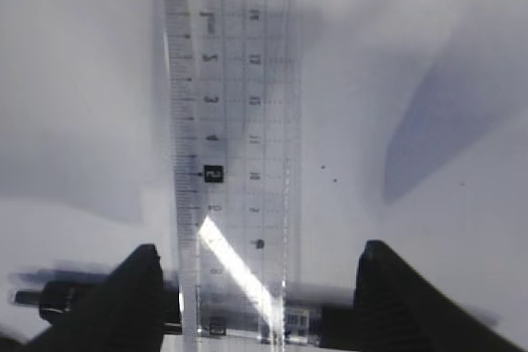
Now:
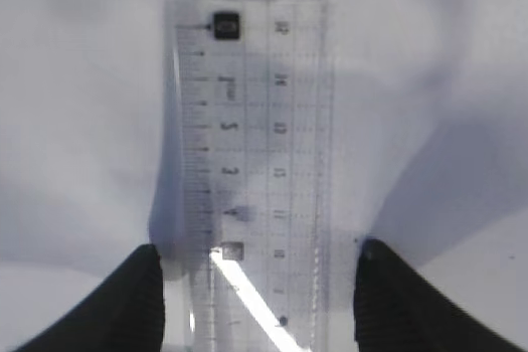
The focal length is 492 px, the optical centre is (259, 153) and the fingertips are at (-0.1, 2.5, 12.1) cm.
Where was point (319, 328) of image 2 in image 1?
[292, 248]
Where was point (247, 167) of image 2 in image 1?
[226, 96]
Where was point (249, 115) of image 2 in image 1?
[228, 47]
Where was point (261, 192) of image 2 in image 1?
[239, 119]
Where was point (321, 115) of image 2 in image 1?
[289, 48]
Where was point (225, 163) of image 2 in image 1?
[207, 93]
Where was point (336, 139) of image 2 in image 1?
[303, 71]
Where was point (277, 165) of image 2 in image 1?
[252, 94]
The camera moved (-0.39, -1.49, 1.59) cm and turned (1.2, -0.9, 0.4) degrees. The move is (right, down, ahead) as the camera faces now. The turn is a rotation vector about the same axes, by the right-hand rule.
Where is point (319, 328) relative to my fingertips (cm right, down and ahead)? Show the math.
Match in image 1: (292, 248)
Lens distortion: small
Without the rotation = (292, 248) rotated by (-1.2, 0.9, -0.4) degrees = (301, 259)
Parallax in y = 259 - 328 = -69 px
Pixels from centre = 259 - 153 = 106 px
Depth = (focal length · move down - pixels from centre · move ahead) / parallax = (492 · (-1.49) - 106 · 1.59) / (-69) = (-733.08 - 168.54) / (-69) = -901.62 / (-69) = 13.1 cm
Right of the camera = (x - centre x) · depth / focal length = (319 - 259) · 13.1 / 492 = 1.6 cm
Down from the camera = (y - centre y) · depth / focal length = (328 - 153) · 13.1 / 492 = 4.7 cm
From the fingertips = (right, down, depth) - fingertips = (1.6, 4.7, 13.1) - (-0.1, 2.5, 12.1) = (1.7, 2.2, 1.0) cm
Would the fingertips close on that exact spot? no
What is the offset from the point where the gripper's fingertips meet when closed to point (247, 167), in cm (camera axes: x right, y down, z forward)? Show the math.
Match in image 1: (226, 96)
Lens distortion: small
Without the rotation = (226, 96) rotated by (-1.2, 0.9, -0.4) degrees = (233, 107)
Parallax in y = 107 - 167 = -60 px
Pixels from centre = 107 - 153 = -46 px
Depth = (focal length · move down - pixels from centre · move ahead) / parallax = (492 · (-1.49) - (-46) · 1.59) / (-60) = (-733.08 - (-73.14)) / (-60) = -659.94 / (-60) = 11.0 cm
Right of the camera = (x - centre x) · depth / focal length = (247 - 259) · 11.0 / 492 = -0.3 cm
Down from the camera = (y - centre y) · depth / focal length = (167 - 153) · 11.0 / 492 = 0.3 cm
From the fingertips = (right, down, depth) - fingertips = (-0.3, 0.3, 11.0) - (-0.1, 2.5, 12.1) = (-0.2, -2.2, -1.1) cm
Would the fingertips close on that exact spot? no
